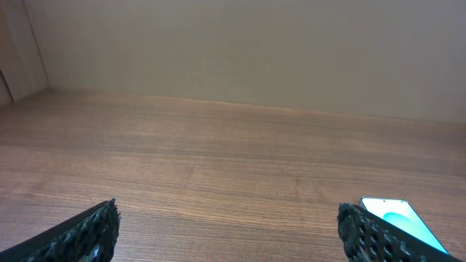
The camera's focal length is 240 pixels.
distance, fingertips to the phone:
13.0 in
